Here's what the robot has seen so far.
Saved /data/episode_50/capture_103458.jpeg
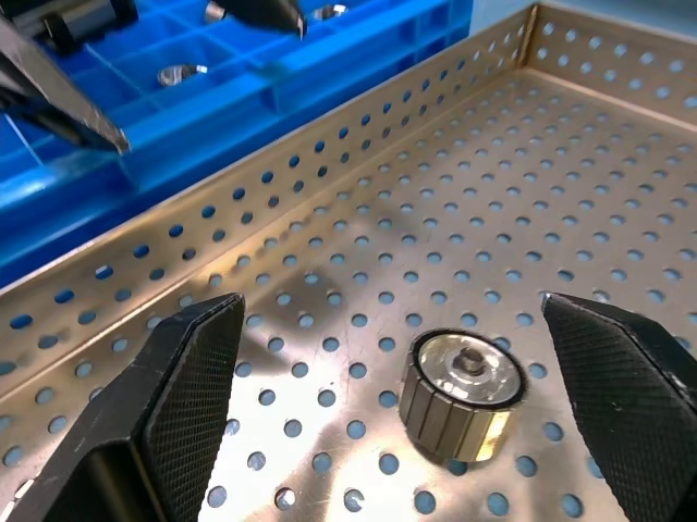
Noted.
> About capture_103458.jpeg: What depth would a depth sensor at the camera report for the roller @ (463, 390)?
12.1 centimeters
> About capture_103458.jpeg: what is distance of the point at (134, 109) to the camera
22.1 centimeters
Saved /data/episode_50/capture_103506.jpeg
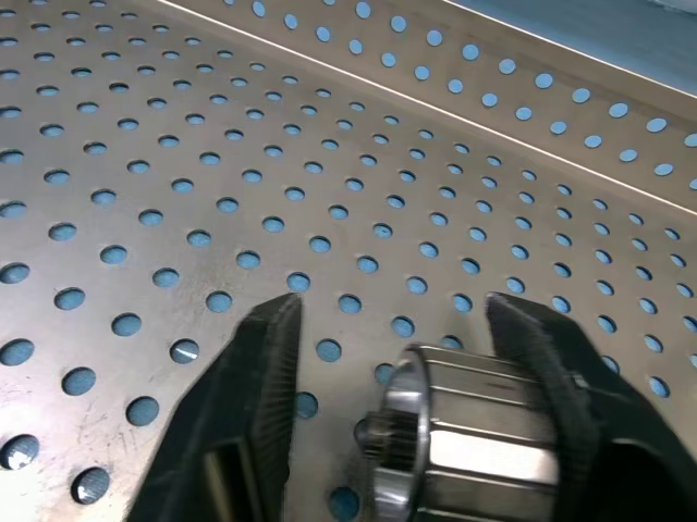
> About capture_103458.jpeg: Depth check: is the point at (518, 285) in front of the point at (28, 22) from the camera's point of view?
No
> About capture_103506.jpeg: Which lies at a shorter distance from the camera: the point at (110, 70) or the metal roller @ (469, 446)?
The metal roller @ (469, 446)
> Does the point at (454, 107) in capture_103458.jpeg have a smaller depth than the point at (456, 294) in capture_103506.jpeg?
No
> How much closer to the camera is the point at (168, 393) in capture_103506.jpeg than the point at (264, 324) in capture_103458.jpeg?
7.6 centimeters
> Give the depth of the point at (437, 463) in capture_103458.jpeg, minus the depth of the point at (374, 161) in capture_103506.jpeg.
-2.6 centimeters
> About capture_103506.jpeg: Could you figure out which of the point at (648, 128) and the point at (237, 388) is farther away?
The point at (648, 128)
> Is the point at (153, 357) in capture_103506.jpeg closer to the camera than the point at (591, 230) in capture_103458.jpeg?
Yes
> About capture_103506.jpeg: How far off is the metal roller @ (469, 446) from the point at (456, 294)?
6.8 centimeters
